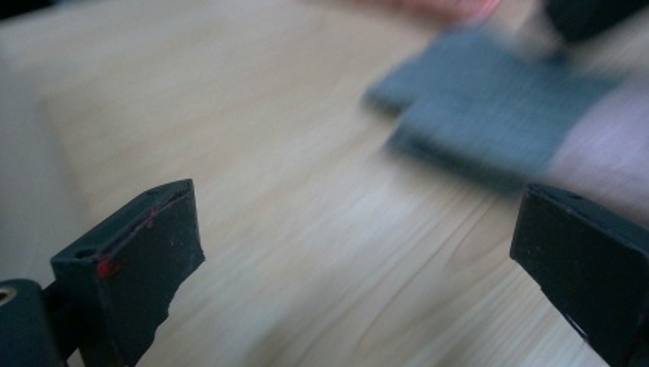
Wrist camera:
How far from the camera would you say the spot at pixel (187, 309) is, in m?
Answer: about 0.122 m
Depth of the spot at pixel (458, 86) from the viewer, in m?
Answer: about 0.186 m
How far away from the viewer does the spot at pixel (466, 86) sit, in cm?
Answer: about 18.5 cm
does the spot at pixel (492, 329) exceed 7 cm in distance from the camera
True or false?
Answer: true
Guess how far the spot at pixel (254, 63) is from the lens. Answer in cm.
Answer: about 24.4 cm
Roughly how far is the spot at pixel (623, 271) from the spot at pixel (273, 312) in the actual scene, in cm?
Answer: about 9.9 cm
